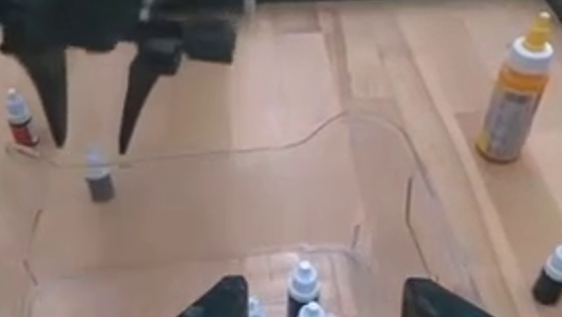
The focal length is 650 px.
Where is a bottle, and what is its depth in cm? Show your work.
Location: (525, 70)
Edges: (495, 159), (545, 12)
Apparent size = sqrt((545 - 495)^2 + (159 - 12)^2) = 155 px
Actual size: about 11.5 cm
Distance from the camera = focal length * actual size / apparent size = 650 * 11.5 / 155 = 48.2 cm
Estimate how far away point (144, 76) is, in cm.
42.2
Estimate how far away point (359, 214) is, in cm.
47.3
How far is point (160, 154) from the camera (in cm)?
51.8
